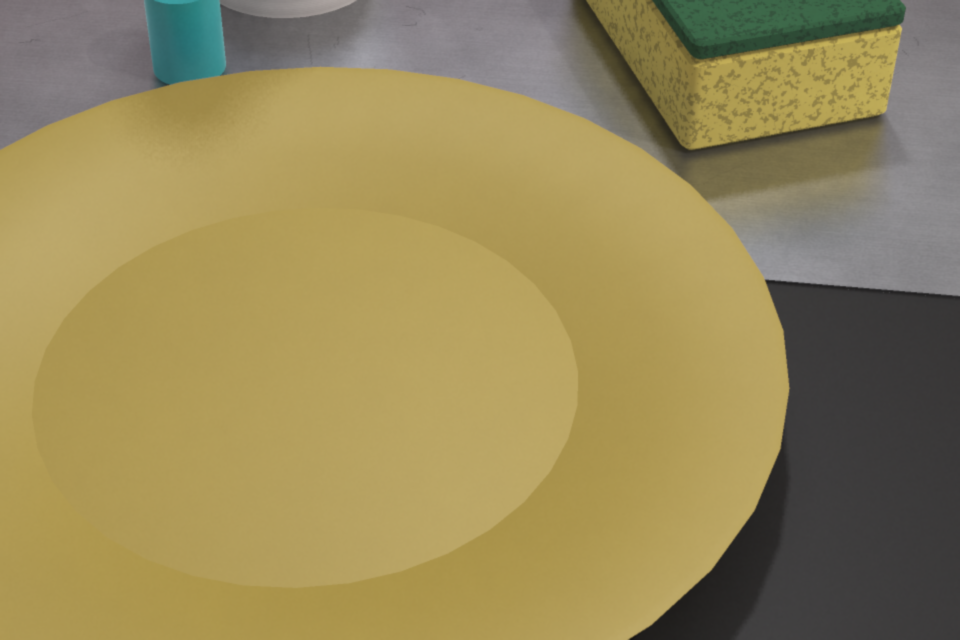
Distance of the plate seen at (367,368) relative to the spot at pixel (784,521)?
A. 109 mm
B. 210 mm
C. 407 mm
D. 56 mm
A
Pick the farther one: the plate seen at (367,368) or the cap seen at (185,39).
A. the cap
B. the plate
A
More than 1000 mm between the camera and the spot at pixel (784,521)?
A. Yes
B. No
B
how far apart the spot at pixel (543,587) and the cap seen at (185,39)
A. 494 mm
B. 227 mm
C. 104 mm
B
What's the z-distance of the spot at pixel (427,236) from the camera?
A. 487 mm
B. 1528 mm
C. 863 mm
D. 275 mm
A
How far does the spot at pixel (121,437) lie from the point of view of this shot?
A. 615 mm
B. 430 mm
B
